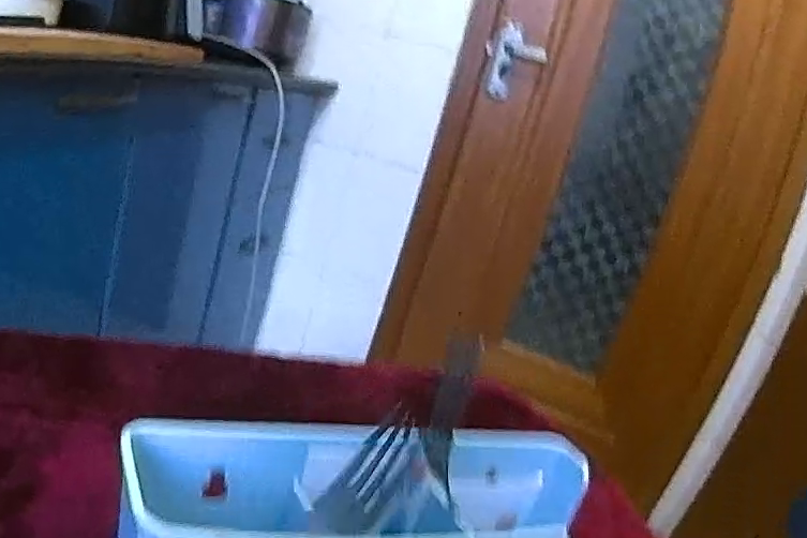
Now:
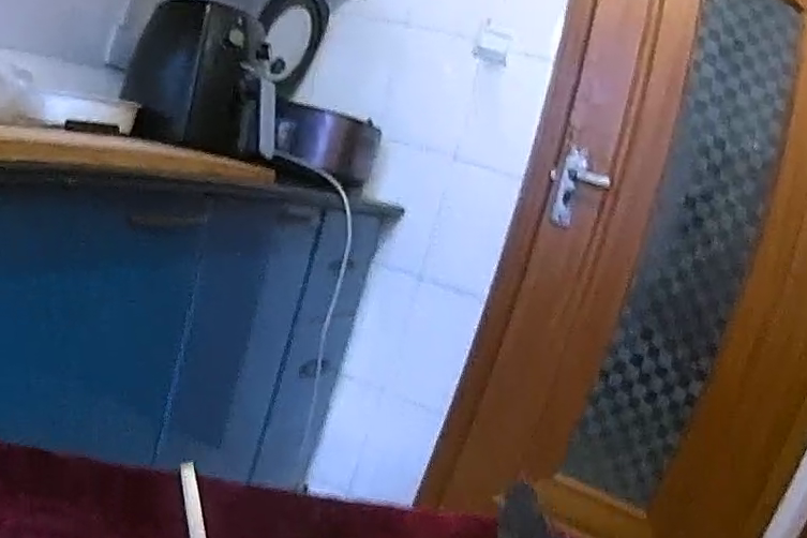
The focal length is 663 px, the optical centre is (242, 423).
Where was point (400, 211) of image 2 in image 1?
[333, 88]
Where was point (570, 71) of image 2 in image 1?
out of view
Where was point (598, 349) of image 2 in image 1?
[539, 219]
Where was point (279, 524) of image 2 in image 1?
[221, 381]
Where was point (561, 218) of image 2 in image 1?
[497, 91]
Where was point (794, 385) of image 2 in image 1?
[739, 258]
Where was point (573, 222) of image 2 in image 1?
[510, 95]
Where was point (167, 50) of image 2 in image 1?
out of view
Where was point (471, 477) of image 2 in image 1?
[416, 347]
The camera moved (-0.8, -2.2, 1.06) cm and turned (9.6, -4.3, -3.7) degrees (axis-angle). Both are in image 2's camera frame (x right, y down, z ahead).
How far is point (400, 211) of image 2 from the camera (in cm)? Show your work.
In image 1: (333, 88)
Lens distortion: too large to triangulate
Depth ≈ 147.2 cm
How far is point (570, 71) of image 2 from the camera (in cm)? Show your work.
In image 1: out of view, so can't triangulate
Depth ≈ 118.2 cm
